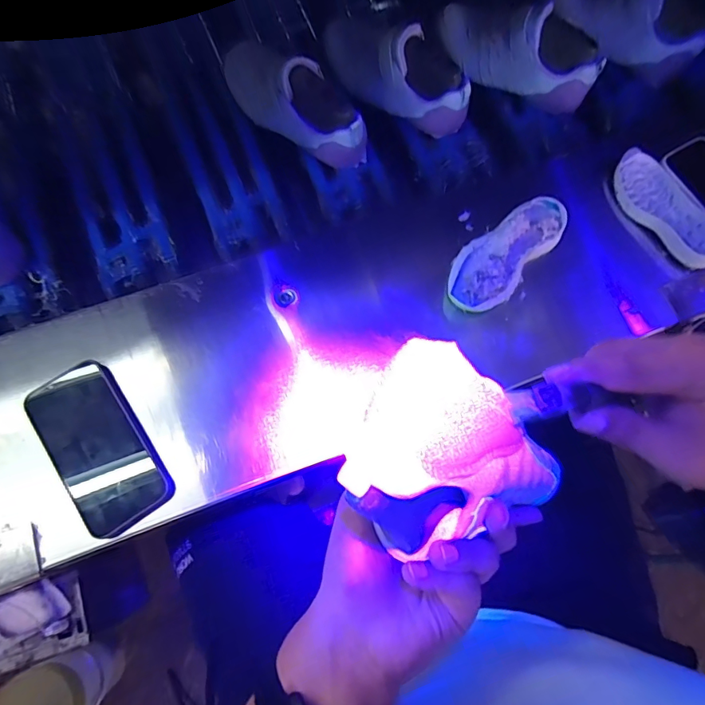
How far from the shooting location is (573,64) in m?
0.593

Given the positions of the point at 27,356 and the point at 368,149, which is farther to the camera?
the point at 368,149

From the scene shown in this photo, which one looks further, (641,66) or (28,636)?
(641,66)

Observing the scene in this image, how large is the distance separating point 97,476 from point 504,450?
394mm

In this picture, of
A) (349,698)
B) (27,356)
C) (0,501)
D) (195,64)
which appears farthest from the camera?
(195,64)

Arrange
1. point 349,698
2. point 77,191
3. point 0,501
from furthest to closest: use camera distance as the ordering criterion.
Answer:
point 77,191, point 0,501, point 349,698

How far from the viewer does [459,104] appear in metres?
0.563

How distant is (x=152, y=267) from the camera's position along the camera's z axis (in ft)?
1.814

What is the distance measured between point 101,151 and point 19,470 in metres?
0.422

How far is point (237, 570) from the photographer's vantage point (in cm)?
56.7

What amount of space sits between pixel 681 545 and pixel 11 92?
928 mm

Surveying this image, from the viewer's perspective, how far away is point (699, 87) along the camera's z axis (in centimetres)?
67.2

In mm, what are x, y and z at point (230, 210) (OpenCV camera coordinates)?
(-156, -180, 583)

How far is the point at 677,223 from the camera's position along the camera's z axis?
0.541 m

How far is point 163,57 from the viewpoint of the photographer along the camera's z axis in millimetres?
650

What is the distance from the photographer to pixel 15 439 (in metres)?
0.451

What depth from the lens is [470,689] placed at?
330mm

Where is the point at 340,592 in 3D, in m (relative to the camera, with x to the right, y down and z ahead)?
(-0.007, 0.135, 0.257)

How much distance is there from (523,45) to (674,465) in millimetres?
563

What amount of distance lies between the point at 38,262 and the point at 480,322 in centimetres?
52.2

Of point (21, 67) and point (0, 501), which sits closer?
point (0, 501)

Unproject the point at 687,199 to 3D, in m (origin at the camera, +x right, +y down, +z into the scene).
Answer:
(0.402, -0.183, 0.548)

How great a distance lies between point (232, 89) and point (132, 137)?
15.0 cm
